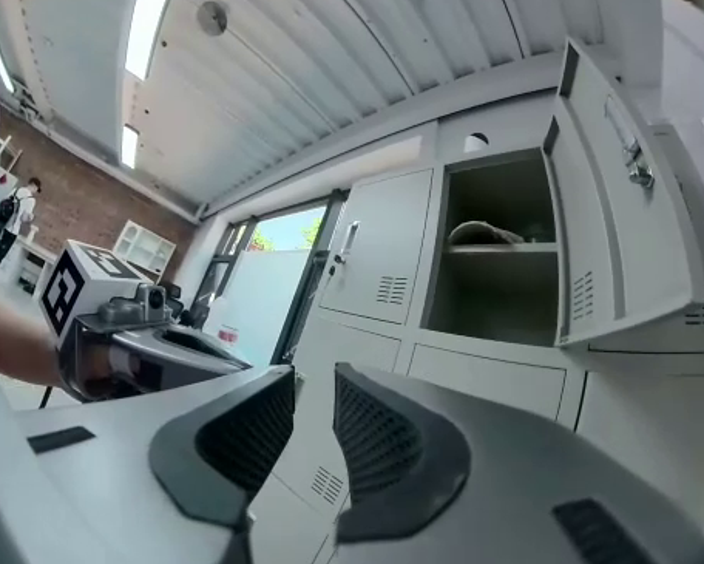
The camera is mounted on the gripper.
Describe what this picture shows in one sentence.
A wide-angle view past two dark gripper fingers shows grey lockers with one compartment open, a second device held by an arm on the left, and a room with a brick wall and a bright window.

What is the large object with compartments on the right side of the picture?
It is a set of light grey lockers.

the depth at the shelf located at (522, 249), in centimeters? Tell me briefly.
The camera is 44 cm from the shelf located at (522, 249).

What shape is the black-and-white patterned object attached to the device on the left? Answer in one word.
Cube

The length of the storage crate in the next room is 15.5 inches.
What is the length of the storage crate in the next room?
The storage crate in the next room is 15.5 inches long.

